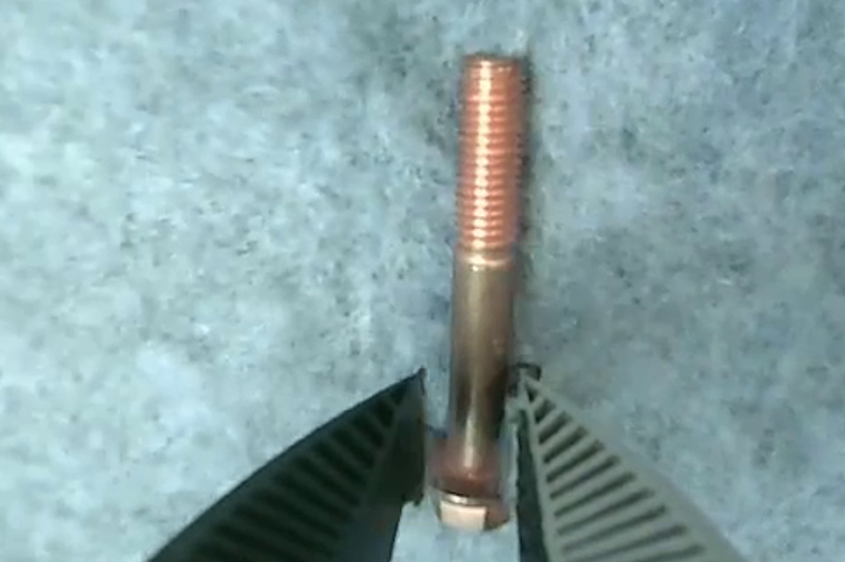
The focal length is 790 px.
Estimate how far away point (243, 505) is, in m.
0.093
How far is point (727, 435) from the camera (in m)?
0.147
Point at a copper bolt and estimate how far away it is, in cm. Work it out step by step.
Pixel: (487, 199)
Edge pixels: (469, 527), (488, 56)
Span in the image = √((488 − 469)² + (527 − 56)²) = 471 px
True span ≈ 7.4 cm
Depth = focal length × true span ÷ span in the image = 790 × 7.4 ÷ 471 = 12.4 cm
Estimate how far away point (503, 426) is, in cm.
12.8
